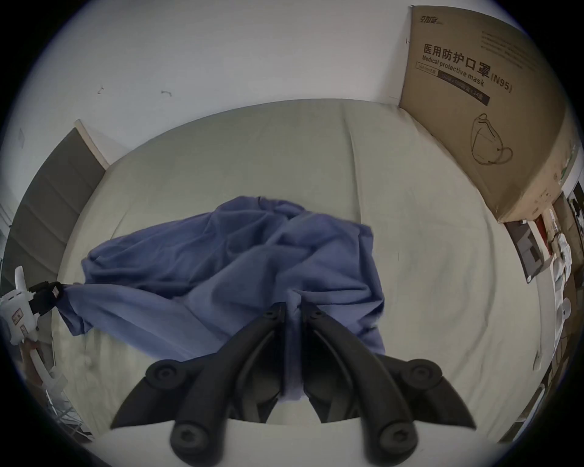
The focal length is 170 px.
> Work out how far the spot at (288, 257) is from the spot at (248, 137). I need it in inches. No need to be exact.
around 13 inches
> Which of the spot at (248, 137) and the spot at (288, 257) is the camera farther from?
the spot at (248, 137)
> How far do you reckon the spot at (392, 325) is from the spot at (185, 234), in inches? No need to be exact.
around 11 inches
> closest to cam between the spot at (392, 325) and the spot at (185, 234)?
the spot at (392, 325)
> Find which of the spot at (431, 155) and the spot at (345, 230) lies farther from the camera.
the spot at (431, 155)
> Say the depth of the spot at (171, 192). I need it in inches. No need to be exact.
around 11 inches
> Please compute the straight-line distance between the spot at (171, 192) and the spot at (345, 230). I need it in inches. No need to be exact.
around 13 inches
